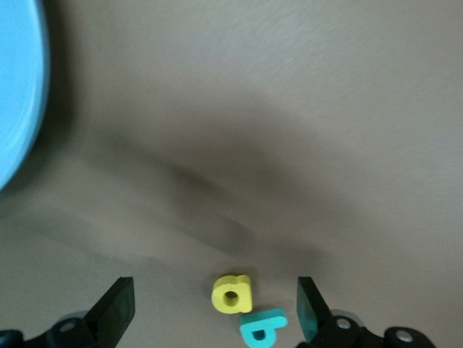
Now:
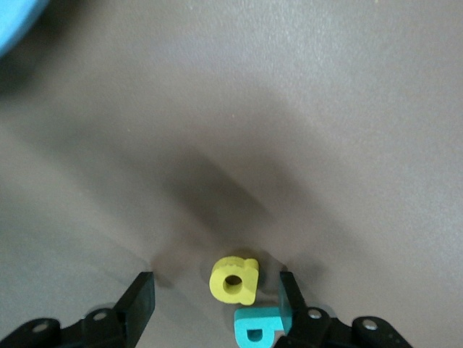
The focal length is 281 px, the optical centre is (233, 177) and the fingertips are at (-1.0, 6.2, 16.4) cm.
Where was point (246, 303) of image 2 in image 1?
[245, 311]
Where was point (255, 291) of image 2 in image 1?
[250, 301]
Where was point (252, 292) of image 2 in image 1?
[247, 302]
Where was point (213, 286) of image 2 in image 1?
[214, 301]
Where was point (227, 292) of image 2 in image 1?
[228, 305]
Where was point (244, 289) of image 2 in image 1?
[241, 301]
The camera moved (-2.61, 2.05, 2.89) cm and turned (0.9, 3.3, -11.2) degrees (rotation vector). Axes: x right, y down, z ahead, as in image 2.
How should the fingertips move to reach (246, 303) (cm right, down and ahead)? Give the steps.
Same point in image 1: (245, 311)
Lens distortion: small
Corrected for the turn = (245, 311) rotated by (-0.9, -3.3, 11.2) degrees = (202, 315)
Parallax in x = 202 - 246 = -44 px
Pixels from centre = 202 - 233 = -31 px
Depth = (focal length * move right - pixels from centre * move ahead) / parallax = (281 * (-2.61) - (-31) * 2.89) / (-44) = (-733.41 - (-89.59)) / (-44) = -643.82 / (-44) = 14.6 cm
Right of the camera = (x - centre x) * depth / focal length = (246 - 233) * 14.6 / 281 = 0.7 cm
Down from the camera = (y - centre y) * depth / focal length = (303 - 177) * 14.6 / 281 = 6.5 cm
From the fingertips = (right, down, depth) - fingertips = (0.7, 6.5, 14.6) - (-1.0, 6.2, 16.4) = (1.7, 0.3, -1.8) cm
Between the fingers? yes
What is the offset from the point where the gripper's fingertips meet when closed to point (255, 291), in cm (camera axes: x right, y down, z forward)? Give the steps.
Same point in image 1: (250, 301)
Lens distortion: small
Corrected for the turn = (250, 301) rotated by (-0.9, -3.3, 11.2) degrees = (209, 306)
Parallax in x = 209 - 255 = -46 px
Pixels from centre = 209 - 233 = -24 px
Depth = (focal length * move right - pixels from centre * move ahead) / parallax = (281 * (-2.61) - (-24) * 2.89) / (-46) = (-733.41 - (-69.36)) / (-46) = -664.05 / (-46) = 14.4 cm
Right of the camera = (x - centre x) * depth / focal length = (255 - 233) * 14.4 / 281 = 1.1 cm
Down from the camera = (y - centre y) * depth / focal length = (291 - 177) * 14.4 / 281 = 5.8 cm
From the fingertips = (right, down, depth) - fingertips = (1.1, 5.8, 14.4) - (-1.0, 6.2, 16.4) = (2.1, -0.4, -2.0) cm
Between the fingers? maybe
